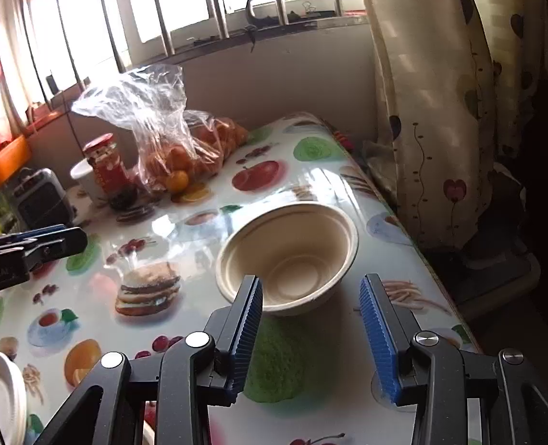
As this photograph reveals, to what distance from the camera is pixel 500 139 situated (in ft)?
2.07

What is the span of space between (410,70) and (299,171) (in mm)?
245

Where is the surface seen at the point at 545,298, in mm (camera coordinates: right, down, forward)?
(731, 228, 536)

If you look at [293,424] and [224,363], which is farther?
[293,424]

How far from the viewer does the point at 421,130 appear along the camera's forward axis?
424 millimetres

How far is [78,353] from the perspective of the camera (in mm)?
270

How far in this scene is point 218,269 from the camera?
26.5 centimetres

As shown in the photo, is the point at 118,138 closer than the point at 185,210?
No

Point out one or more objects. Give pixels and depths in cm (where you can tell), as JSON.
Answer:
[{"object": "curtain", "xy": [444, 71], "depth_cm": 35.1}, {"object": "white paper plate", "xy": [4, 405]}]

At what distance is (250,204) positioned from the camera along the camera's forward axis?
1.377 feet

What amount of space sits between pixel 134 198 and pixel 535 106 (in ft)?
3.33

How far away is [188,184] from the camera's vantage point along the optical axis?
50.4 centimetres

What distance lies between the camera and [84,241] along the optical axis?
19.0 cm

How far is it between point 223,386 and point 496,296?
0.70 meters

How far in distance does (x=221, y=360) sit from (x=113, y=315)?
0.994 feet

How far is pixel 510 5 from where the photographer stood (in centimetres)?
37.5

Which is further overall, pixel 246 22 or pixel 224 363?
pixel 246 22

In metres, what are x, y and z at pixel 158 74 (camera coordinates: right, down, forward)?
(-0.234, -0.284, 0.498)
